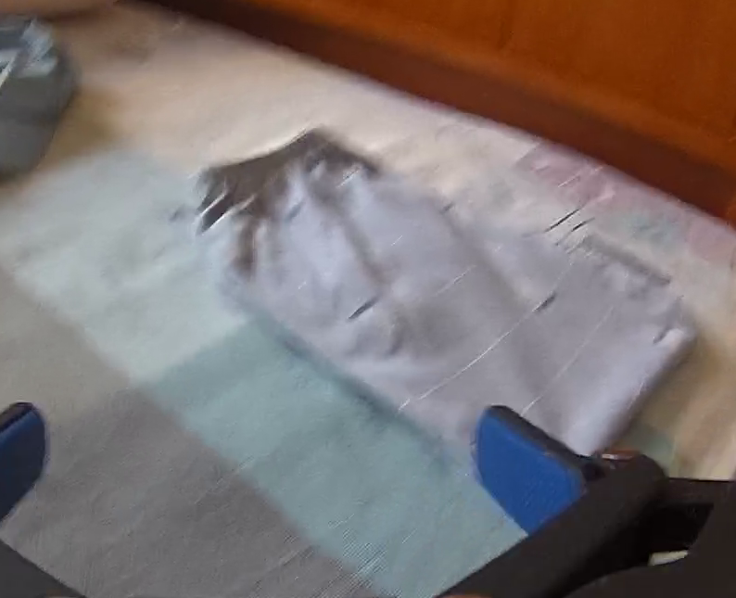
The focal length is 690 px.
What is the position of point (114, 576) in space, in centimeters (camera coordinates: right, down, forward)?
(-9.5, 11.1, 24.3)

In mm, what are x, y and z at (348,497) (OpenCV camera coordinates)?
(-7, 88, 300)

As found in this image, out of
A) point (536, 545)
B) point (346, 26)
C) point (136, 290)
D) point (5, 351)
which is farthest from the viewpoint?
point (346, 26)

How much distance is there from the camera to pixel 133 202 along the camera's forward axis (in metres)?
0.47

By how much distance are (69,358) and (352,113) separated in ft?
1.36

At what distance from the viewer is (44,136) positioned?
20.84 inches

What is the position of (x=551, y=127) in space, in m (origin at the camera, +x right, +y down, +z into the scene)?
(0.189, -0.169, 0.671)

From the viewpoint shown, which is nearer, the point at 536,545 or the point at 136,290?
the point at 536,545

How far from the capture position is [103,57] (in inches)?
27.95

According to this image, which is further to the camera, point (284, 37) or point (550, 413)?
point (284, 37)

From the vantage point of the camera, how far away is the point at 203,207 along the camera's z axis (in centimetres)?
45.2

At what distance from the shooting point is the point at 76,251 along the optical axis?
41.6 centimetres

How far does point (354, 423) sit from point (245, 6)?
682 mm

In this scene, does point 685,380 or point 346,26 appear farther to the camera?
point 346,26

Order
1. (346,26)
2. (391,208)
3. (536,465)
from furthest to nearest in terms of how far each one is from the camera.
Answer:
(346,26) → (391,208) → (536,465)

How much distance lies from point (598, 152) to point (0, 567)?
2.194 ft

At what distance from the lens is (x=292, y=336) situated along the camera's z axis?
14.73 inches

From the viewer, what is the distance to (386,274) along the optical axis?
0.41m

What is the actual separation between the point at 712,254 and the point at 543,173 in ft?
0.56

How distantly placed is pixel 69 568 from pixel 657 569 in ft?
0.79

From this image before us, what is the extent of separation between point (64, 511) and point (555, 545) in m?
0.24

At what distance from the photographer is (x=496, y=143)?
655 millimetres

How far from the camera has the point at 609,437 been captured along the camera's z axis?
13.31 inches
